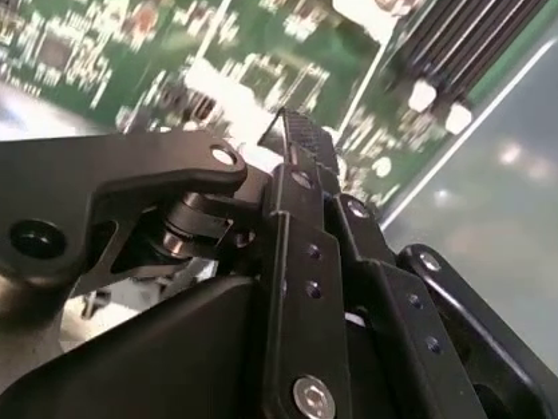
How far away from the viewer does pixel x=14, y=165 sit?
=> The depth is 0.077 meters.
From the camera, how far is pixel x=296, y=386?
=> That's 0.066 meters.
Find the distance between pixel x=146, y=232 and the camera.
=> About 0.106 meters from the camera.
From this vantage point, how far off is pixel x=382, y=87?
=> The depth is 0.221 meters.
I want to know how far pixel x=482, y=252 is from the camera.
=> Approximately 0.201 meters.
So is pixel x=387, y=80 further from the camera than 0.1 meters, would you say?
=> yep
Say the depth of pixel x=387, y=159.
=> About 0.243 meters from the camera.
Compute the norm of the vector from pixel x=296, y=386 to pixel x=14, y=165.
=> Roughly 0.051 meters in a straight line.
